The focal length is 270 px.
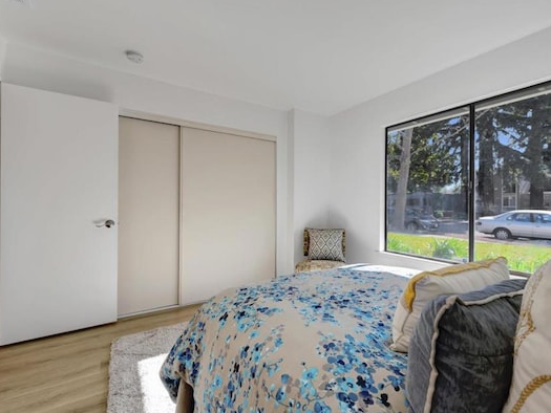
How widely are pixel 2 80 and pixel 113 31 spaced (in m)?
1.07

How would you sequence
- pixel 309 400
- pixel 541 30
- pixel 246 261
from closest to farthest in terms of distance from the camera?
1. pixel 309 400
2. pixel 541 30
3. pixel 246 261

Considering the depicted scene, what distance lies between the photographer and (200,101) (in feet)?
10.4

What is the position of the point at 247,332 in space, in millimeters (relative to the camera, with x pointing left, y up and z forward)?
(103, -472, 1037)

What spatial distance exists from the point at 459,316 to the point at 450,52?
255cm

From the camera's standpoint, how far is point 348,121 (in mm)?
3628

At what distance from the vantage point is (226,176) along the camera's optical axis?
133 inches

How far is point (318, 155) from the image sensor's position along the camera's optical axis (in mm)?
3862

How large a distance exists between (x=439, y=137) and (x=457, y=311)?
8.97ft

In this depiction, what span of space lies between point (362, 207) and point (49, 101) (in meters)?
3.29

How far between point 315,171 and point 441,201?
164cm

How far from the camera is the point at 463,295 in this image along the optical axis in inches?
25.9

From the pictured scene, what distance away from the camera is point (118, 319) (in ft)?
9.10

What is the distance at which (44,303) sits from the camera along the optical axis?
236 centimetres

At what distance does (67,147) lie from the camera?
7.96 ft

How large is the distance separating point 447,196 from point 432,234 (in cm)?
42

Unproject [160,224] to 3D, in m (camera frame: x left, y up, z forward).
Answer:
(1.24, -0.20, 3.02)

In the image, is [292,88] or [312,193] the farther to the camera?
[312,193]

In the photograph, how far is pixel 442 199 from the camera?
273cm

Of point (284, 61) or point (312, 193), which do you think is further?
point (312, 193)

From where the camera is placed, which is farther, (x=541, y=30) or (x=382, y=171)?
(x=382, y=171)

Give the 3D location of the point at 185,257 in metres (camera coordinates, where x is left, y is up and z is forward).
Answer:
(1.01, -0.57, 3.14)

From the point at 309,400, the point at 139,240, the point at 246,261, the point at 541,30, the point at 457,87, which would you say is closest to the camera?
the point at 309,400
